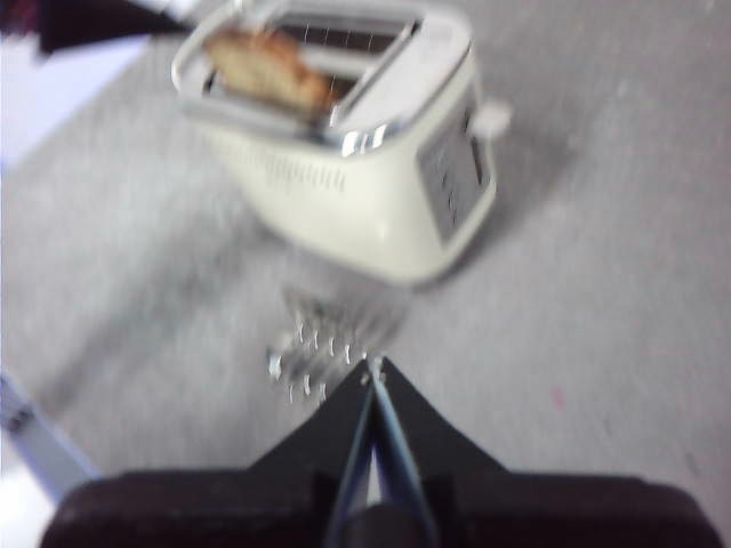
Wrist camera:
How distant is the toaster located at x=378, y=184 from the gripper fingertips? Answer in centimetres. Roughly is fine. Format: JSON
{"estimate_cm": 25}
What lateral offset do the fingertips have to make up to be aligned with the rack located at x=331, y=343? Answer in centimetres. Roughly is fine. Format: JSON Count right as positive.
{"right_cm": -4}
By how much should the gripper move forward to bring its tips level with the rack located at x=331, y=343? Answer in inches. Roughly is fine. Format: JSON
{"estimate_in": 12}
